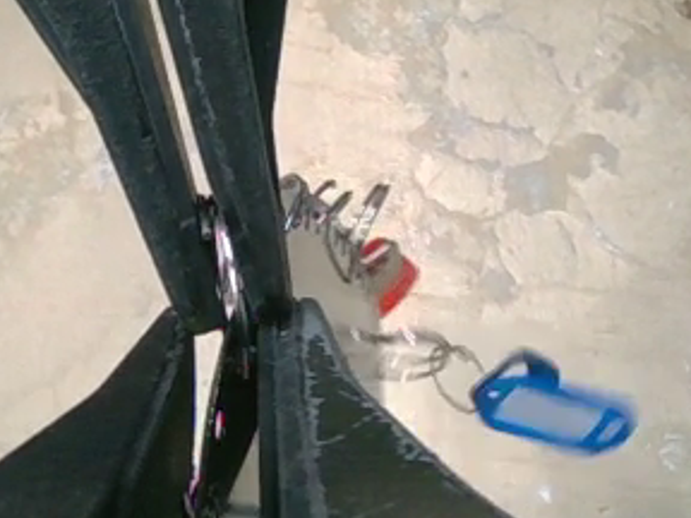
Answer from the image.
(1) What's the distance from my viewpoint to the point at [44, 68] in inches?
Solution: About 21.1 inches
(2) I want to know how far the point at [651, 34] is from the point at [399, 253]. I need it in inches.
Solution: About 5.7 inches
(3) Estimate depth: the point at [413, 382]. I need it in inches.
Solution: About 15.6 inches
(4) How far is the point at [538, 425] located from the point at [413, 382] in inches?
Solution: About 1.9 inches
